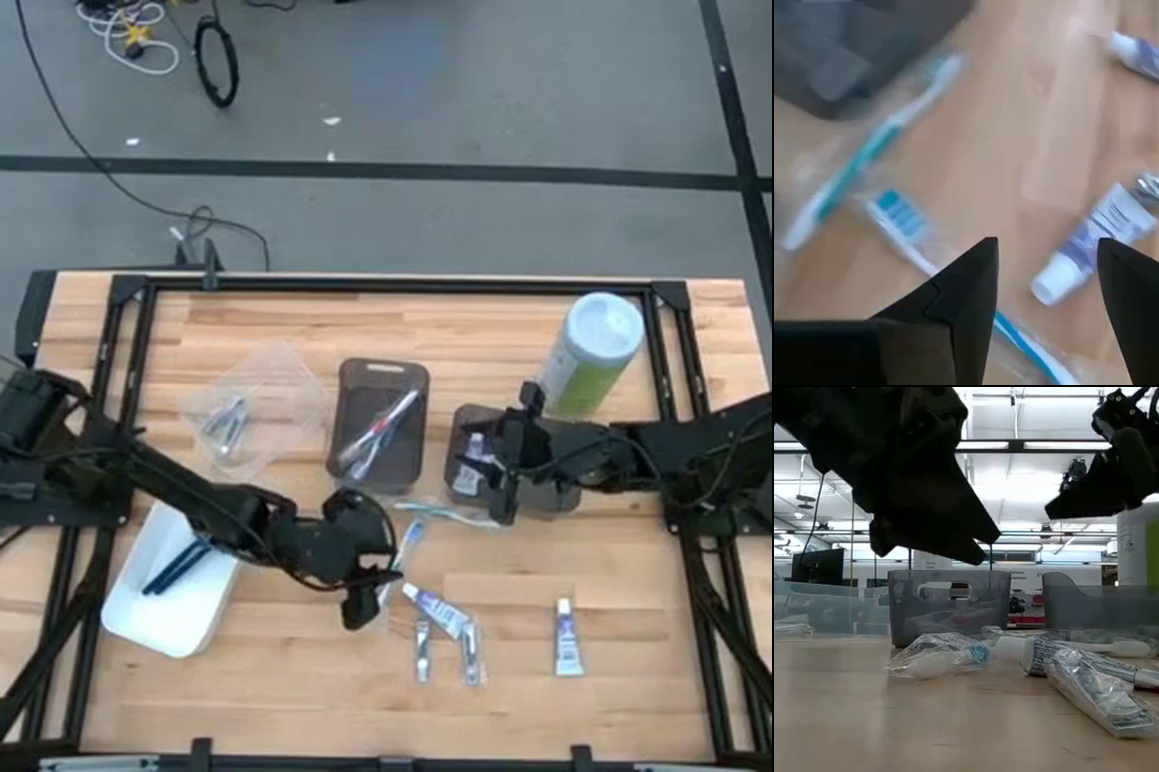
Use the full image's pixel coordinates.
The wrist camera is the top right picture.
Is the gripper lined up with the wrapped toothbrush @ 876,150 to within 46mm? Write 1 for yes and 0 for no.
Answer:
0
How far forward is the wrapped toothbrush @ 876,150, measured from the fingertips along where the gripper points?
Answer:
Estimated 9.9cm.
